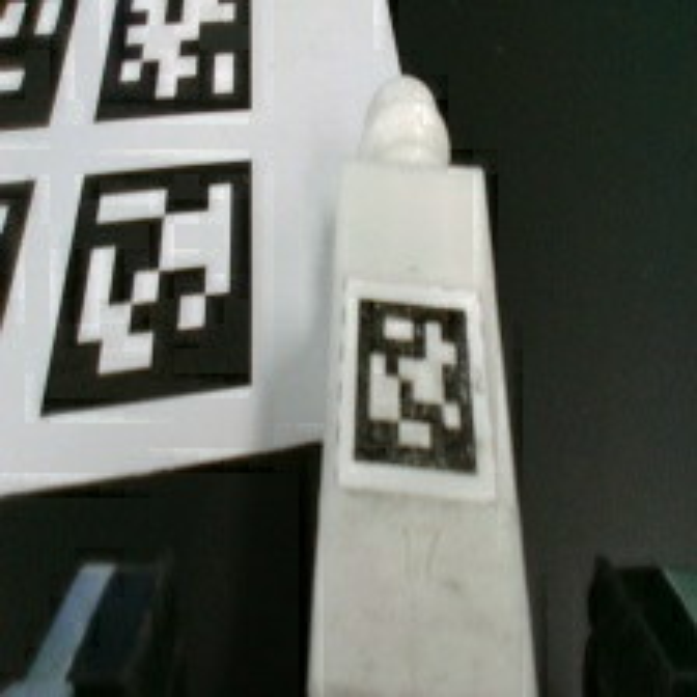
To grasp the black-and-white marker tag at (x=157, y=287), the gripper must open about 4.7cm.
